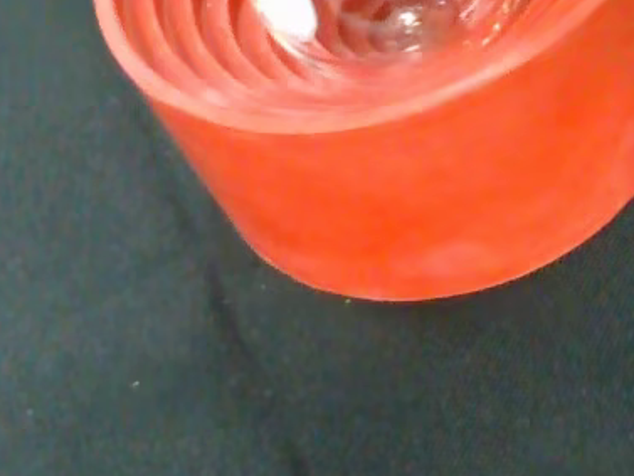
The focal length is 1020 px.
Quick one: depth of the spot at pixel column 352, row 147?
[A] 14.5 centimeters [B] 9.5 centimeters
A
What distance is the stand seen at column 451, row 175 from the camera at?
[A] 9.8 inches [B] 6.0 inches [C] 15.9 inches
B
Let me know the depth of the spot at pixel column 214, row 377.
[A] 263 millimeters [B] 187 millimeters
B
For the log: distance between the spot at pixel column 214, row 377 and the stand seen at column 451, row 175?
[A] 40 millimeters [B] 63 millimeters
B
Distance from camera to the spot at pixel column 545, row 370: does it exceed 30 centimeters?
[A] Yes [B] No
B
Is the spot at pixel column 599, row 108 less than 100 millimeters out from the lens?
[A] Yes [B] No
B
